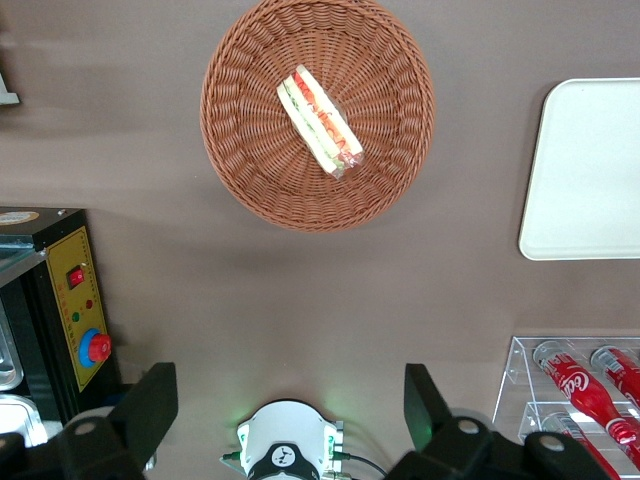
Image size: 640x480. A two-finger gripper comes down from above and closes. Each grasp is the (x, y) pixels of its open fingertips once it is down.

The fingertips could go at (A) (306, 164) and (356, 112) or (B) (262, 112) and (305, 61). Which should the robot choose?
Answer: A

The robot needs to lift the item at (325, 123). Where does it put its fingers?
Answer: [[294, 146], [347, 102]]

